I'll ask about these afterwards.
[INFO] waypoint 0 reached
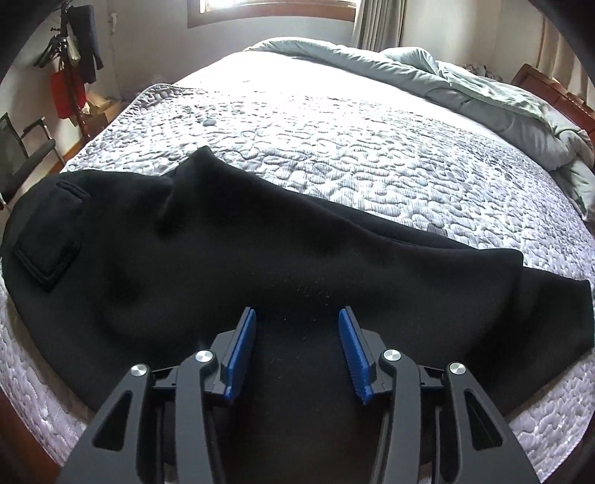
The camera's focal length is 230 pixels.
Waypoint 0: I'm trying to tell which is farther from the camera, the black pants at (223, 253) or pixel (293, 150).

Pixel (293, 150).

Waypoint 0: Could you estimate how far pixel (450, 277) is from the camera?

12.9 cm.

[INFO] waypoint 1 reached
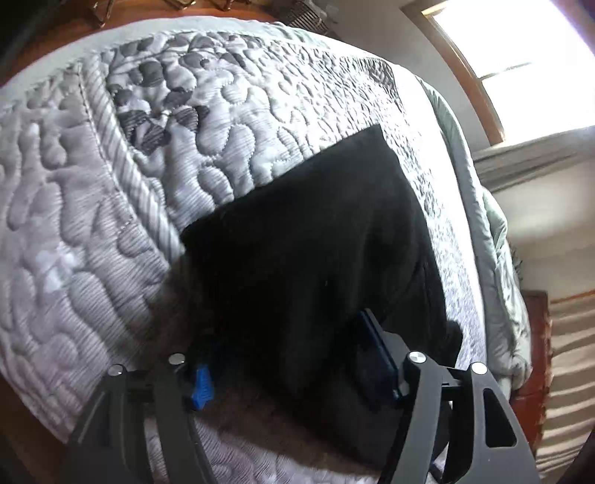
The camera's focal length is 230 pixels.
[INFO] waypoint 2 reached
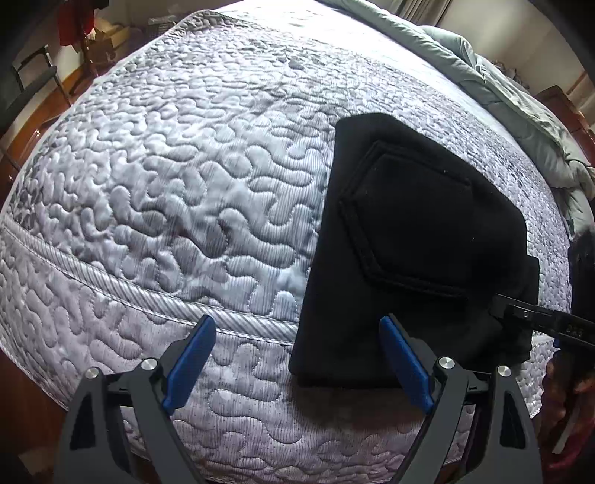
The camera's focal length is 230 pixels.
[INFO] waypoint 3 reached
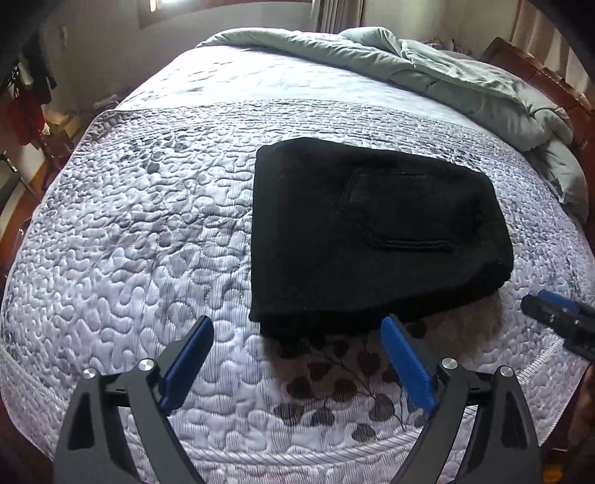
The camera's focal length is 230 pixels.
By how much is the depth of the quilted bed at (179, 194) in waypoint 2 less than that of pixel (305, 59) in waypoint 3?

54.7 cm.

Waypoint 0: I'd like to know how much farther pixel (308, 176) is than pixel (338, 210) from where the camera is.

4.5 cm.

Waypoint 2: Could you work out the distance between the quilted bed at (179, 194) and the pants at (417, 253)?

16.5 cm.

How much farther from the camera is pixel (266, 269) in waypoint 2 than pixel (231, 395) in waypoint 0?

9.0 cm.

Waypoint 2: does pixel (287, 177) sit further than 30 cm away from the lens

No.

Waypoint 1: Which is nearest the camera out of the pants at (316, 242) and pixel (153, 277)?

Pixel (153, 277).

